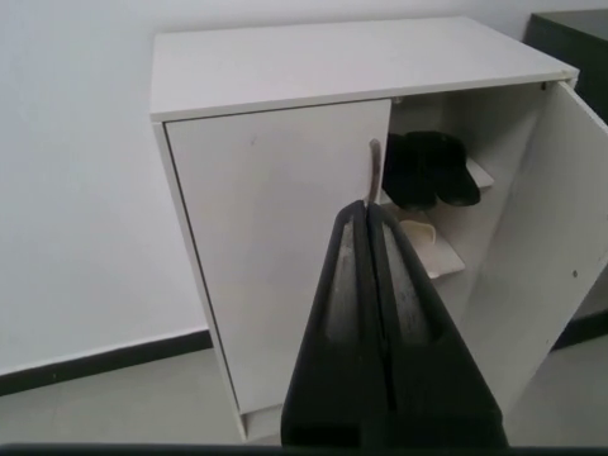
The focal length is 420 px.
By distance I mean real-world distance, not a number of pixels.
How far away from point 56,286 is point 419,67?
65.9 cm

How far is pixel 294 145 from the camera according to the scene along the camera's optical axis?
1.250ft

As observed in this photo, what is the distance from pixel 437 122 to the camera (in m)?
0.689

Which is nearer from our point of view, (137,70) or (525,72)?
(525,72)

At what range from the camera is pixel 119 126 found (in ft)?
1.867

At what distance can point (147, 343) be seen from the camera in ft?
2.783

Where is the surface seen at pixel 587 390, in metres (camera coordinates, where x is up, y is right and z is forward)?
(-0.345, 0.599, 0.828)

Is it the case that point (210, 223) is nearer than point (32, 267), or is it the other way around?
point (210, 223)

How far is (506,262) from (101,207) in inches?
23.62

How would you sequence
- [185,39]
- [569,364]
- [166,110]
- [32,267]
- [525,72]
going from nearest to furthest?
[166,110], [525,72], [185,39], [32,267], [569,364]

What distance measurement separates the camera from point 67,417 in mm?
808

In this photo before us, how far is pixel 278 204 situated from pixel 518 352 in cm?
43.7

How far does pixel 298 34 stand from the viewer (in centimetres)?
49.3

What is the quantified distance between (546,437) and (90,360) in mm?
901

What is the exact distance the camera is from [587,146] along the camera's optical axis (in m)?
0.414

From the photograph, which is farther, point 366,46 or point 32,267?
point 32,267

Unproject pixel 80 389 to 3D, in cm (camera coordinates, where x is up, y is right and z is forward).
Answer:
(-32.0, -44.1, 84.4)

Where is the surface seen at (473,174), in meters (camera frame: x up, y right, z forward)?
(0.078, 0.245, 0.585)

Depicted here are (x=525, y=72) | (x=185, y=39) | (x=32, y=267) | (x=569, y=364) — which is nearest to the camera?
(x=525, y=72)

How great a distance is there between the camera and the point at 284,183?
0.404m

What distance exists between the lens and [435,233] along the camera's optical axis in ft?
2.448

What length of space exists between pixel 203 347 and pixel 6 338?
34.1 cm

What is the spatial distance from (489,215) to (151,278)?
0.573 m
